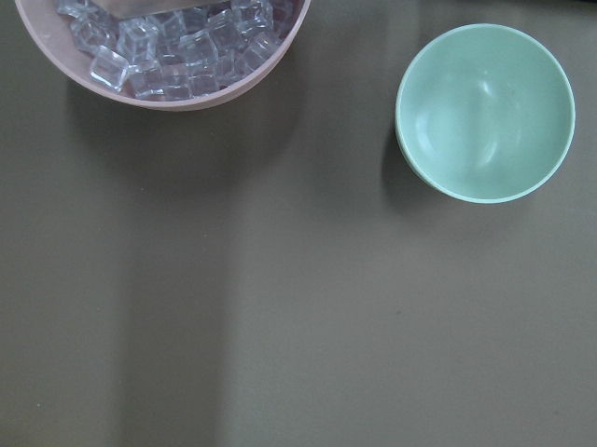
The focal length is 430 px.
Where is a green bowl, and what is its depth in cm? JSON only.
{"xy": [486, 100], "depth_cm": 36.8}
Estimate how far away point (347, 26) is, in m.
0.376
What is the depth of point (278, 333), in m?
0.369
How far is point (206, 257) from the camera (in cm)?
36.8
